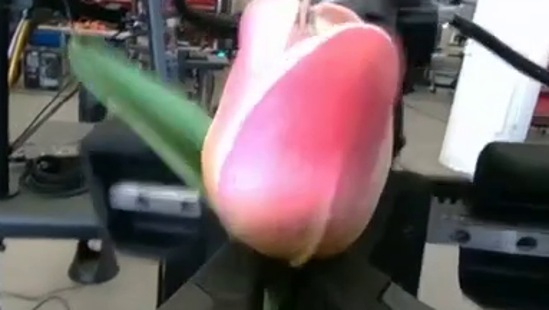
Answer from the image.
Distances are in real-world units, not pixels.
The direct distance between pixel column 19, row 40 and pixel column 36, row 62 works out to 199 in.
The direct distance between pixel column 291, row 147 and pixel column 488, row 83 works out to 179 in.
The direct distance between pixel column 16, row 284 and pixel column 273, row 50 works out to 94 in.
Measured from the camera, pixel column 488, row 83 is 165 in away.
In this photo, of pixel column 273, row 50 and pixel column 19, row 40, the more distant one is pixel column 19, row 40.
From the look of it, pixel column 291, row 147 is 3 in from the camera.
